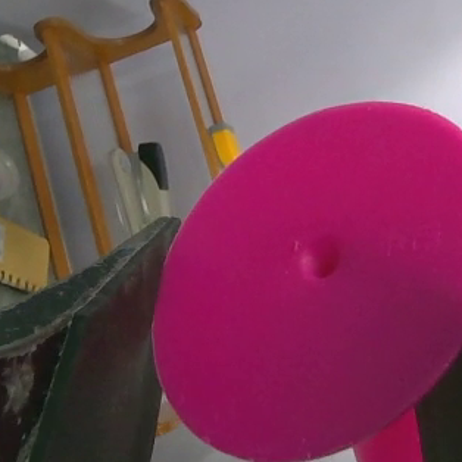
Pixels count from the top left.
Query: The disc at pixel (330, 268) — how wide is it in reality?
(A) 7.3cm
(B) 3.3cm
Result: (A) 7.3cm
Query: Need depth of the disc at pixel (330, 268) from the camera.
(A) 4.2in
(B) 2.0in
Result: (A) 4.2in
